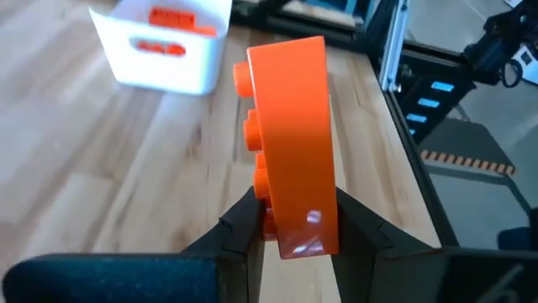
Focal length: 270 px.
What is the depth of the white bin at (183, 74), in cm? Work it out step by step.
Physical size ≈ 13.1 cm
Edge pixels: (103, 47), (224, 47)
Size in pixels = 224 - 103 = 121 px
Distance = focal length · physical size / size in pixels = 270 · 13.1 / 121 = 29.2 cm
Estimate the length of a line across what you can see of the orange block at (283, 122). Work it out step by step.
Physical size ≈ 6.4 cm
Edge pixels: (278, 43), (294, 257)
Size in pixels = √((294 - 278)² + (257 - 43)²) = 215 px
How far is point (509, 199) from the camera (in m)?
1.708
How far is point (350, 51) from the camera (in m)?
0.519
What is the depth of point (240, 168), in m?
0.287
